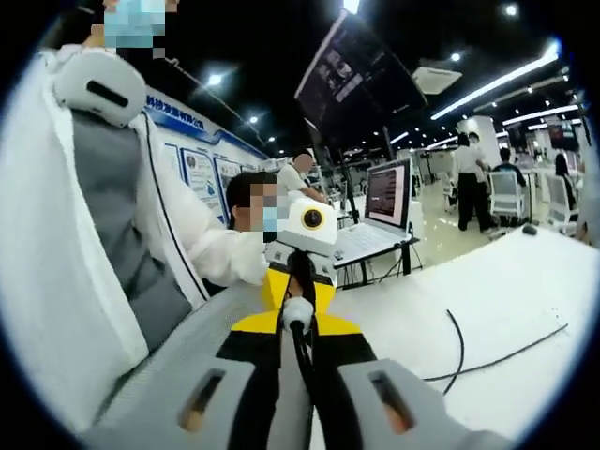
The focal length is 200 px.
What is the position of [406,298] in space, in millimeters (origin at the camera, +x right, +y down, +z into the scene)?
(310, 212, 489)

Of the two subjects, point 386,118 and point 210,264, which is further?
point 386,118

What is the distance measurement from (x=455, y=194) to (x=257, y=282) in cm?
434.1

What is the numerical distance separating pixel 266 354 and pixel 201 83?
3104mm

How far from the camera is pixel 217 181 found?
246.8 centimetres

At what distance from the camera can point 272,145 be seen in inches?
178.99

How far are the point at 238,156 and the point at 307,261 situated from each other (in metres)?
3.56

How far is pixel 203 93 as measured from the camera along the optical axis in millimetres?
2169

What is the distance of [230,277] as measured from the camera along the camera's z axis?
355 mm

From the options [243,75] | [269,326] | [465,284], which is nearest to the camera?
[269,326]

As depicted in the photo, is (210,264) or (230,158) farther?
(230,158)

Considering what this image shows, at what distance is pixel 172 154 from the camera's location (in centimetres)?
172.0

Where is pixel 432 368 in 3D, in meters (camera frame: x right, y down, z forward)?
(0.249, 0.269, 0.233)

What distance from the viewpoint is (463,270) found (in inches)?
19.50

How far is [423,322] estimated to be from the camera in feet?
1.22

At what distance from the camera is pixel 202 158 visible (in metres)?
2.24

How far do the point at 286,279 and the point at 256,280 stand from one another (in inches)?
7.74
